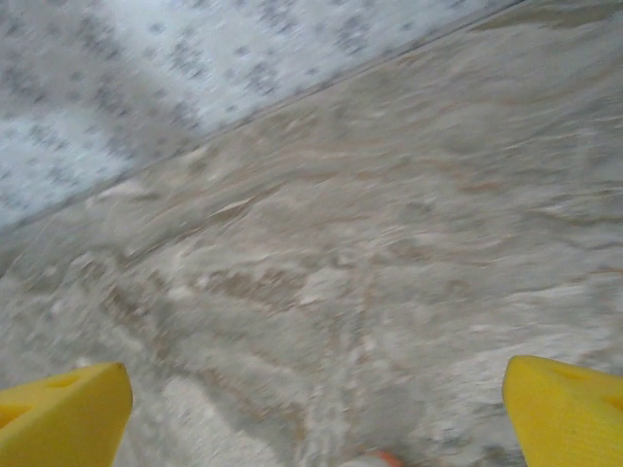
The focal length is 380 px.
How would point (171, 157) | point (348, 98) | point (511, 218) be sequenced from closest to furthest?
point (511, 218)
point (348, 98)
point (171, 157)

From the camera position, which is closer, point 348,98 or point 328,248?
point 328,248

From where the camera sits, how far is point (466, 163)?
13.68 inches

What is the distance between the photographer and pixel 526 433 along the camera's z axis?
86 millimetres

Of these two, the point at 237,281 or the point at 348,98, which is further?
the point at 348,98

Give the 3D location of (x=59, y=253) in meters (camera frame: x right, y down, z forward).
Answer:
(-0.376, 0.029, 0.561)

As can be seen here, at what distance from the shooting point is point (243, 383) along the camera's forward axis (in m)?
0.361

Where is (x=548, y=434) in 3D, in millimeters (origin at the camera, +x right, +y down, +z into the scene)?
(49, 42, 78)

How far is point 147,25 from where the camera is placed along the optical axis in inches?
15.08

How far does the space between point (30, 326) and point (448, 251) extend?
561 mm

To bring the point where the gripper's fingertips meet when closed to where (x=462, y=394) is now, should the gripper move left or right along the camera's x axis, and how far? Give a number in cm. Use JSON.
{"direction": "right", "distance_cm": 11.1}

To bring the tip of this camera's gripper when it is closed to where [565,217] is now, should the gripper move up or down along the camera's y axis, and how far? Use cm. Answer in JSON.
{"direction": "up", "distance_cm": 4.8}

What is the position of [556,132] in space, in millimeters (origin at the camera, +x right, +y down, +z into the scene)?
(209, -87, 323)

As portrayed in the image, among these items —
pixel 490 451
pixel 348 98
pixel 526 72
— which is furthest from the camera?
pixel 348 98

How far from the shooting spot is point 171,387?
1.288ft

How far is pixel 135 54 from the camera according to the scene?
0.409 meters

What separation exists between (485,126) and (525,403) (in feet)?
1.054

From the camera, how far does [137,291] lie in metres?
0.464

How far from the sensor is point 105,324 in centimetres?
46.7

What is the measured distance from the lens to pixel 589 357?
25.9 centimetres

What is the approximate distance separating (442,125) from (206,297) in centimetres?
30.4

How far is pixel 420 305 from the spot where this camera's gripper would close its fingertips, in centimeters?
24.4

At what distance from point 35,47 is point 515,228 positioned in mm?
496

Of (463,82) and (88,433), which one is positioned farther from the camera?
(463,82)

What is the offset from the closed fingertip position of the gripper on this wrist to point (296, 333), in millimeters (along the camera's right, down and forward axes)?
(-16, 58, 263)

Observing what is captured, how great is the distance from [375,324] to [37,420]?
28.7 centimetres

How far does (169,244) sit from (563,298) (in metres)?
0.411
